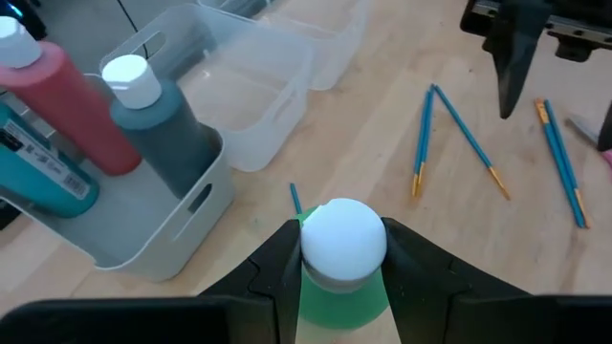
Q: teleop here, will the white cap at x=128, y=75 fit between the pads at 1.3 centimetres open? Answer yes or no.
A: No.
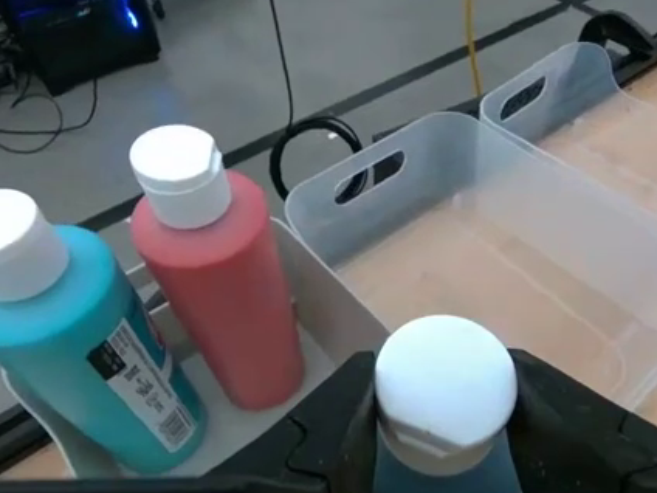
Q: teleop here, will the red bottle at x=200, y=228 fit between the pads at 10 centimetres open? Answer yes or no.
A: Yes.
